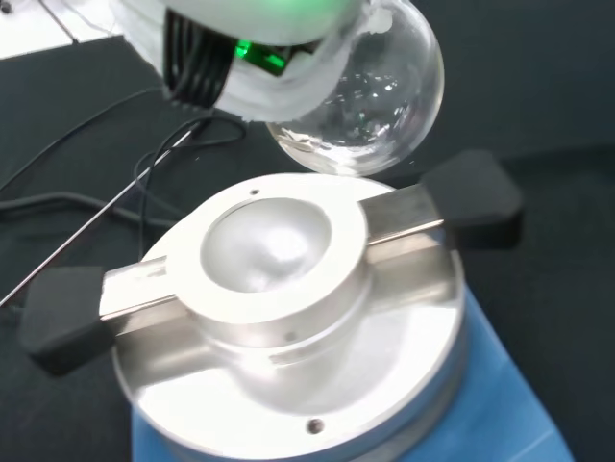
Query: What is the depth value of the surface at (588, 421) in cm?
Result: 27.4 centimeters.
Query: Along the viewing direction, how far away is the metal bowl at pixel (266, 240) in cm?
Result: 23.6 centimeters.
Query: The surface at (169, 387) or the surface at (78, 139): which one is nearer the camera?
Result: The surface at (169, 387).
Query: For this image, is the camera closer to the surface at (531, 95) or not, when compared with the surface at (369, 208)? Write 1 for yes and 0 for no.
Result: 0
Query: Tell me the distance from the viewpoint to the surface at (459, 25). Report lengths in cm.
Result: 55.5 centimeters.
